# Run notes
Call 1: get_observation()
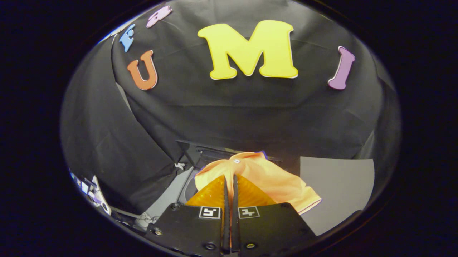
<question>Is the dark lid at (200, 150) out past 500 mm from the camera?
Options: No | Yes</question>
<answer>No</answer>
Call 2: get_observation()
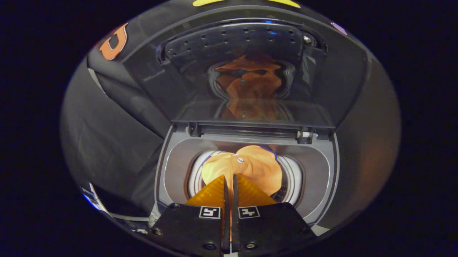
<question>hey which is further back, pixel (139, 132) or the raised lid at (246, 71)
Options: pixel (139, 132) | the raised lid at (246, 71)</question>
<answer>pixel (139, 132)</answer>
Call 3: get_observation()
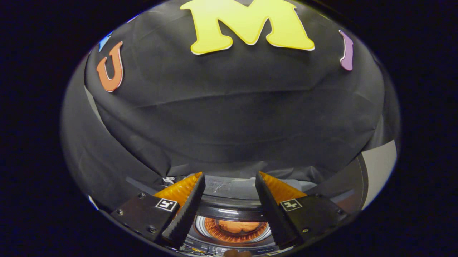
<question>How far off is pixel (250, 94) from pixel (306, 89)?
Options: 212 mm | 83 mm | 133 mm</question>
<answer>212 mm</answer>
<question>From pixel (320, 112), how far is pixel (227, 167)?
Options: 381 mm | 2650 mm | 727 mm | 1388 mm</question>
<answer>727 mm</answer>
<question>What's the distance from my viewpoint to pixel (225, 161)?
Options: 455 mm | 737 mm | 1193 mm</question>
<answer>737 mm</answer>
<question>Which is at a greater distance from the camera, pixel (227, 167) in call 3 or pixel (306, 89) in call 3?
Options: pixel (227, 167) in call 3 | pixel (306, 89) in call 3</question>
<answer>pixel (227, 167) in call 3</answer>
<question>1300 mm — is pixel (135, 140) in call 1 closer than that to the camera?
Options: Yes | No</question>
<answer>Yes</answer>
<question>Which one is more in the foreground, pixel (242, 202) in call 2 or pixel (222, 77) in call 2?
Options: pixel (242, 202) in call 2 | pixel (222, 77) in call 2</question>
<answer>pixel (242, 202) in call 2</answer>
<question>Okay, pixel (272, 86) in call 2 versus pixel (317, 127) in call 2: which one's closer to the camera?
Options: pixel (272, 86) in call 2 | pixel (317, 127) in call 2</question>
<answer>pixel (272, 86) in call 2</answer>
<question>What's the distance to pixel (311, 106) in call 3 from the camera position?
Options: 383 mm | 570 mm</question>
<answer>383 mm</answer>
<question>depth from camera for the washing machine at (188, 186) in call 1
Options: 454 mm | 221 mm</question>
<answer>454 mm</answer>
